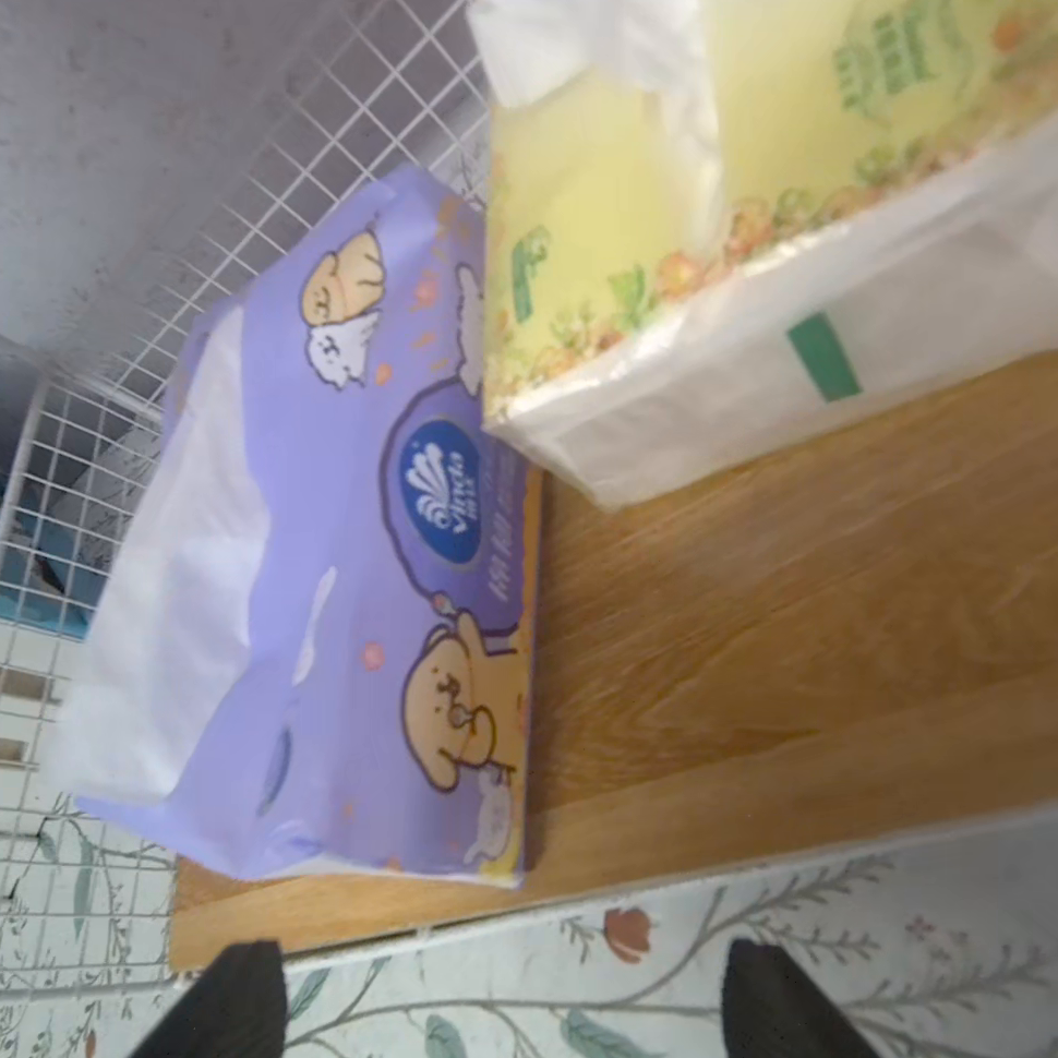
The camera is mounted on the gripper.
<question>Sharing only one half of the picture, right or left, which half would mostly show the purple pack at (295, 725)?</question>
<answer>Left.</answer>
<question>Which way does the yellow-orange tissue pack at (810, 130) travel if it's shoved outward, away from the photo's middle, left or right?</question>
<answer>Right.</answer>
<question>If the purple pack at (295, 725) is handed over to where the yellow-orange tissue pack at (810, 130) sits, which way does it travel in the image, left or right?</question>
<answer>Right.</answer>
